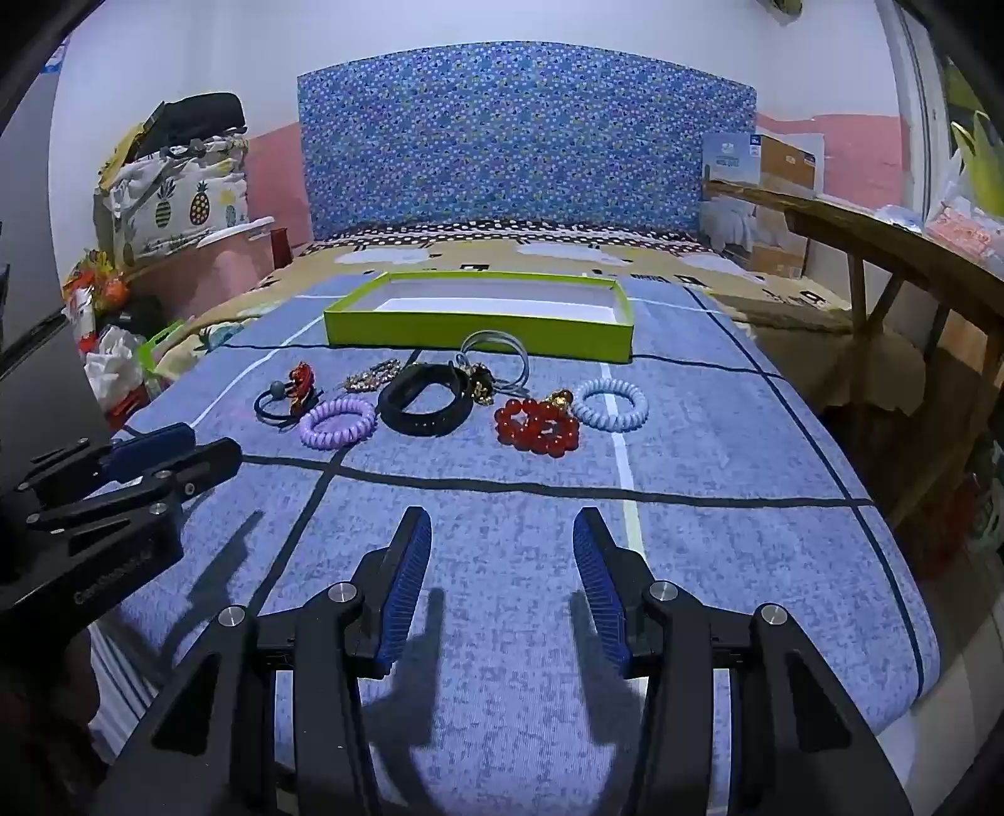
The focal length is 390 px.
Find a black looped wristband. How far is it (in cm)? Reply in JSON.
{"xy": [416, 378], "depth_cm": 25.8}
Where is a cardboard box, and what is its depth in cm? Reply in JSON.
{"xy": [751, 233], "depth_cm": 99.8}
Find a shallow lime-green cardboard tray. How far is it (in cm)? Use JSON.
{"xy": [350, 327], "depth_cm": 32.6}
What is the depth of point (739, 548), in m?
0.15
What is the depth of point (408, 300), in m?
0.44
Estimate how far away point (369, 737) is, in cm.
8.8
